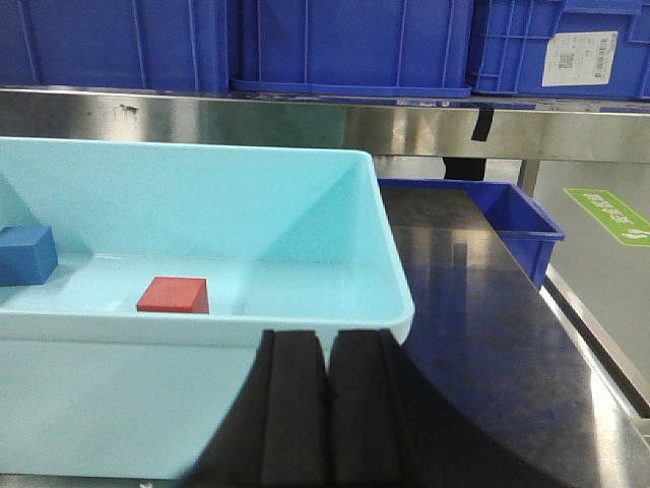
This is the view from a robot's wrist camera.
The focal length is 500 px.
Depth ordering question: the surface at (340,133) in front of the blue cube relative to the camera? No
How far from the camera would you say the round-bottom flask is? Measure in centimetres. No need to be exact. The camera can't see the round-bottom flask from here.
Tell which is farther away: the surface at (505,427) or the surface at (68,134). The surface at (68,134)
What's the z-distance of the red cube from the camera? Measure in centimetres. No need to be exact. 32 cm
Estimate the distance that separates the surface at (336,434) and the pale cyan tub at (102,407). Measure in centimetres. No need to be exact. 17 cm
